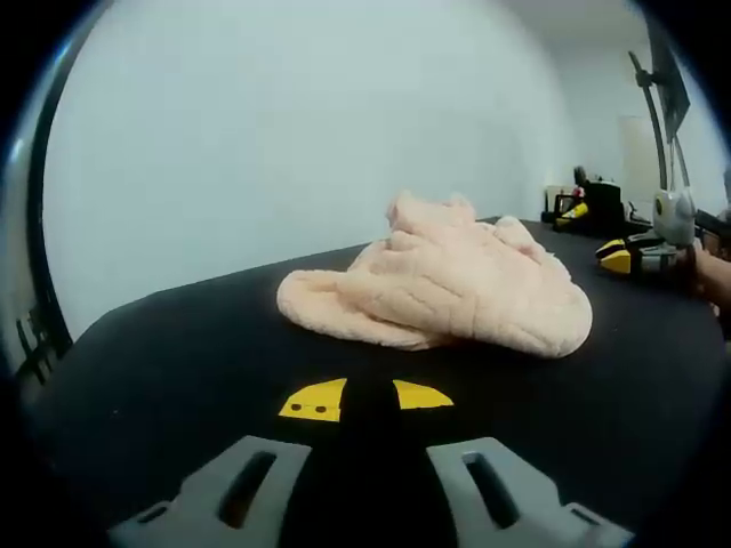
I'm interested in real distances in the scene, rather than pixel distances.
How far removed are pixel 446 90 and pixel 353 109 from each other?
32.8 centimetres

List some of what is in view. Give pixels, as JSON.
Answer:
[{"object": "black table", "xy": [171, 365]}, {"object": "peach towel", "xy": [446, 285]}]

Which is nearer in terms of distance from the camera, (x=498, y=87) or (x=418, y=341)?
(x=418, y=341)

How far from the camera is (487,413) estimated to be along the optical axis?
0.093m

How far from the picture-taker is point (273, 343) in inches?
6.78

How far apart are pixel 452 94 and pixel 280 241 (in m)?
0.654

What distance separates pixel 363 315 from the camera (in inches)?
6.40

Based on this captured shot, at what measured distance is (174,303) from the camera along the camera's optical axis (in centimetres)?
27.1

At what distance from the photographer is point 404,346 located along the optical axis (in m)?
0.148

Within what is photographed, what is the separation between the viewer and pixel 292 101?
38.2 centimetres

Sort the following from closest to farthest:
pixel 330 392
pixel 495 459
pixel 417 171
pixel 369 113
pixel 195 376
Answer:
pixel 495 459 → pixel 330 392 → pixel 195 376 → pixel 369 113 → pixel 417 171

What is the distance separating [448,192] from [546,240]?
31.4cm

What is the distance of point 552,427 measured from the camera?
70 mm

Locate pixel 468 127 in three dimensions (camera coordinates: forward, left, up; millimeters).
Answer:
(608, -305, 465)

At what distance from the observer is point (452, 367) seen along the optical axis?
13.4 cm

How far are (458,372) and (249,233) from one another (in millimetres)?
433

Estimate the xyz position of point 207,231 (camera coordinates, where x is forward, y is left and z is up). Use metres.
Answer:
(0.375, 0.311, 0.084)

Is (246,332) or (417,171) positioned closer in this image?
(246,332)
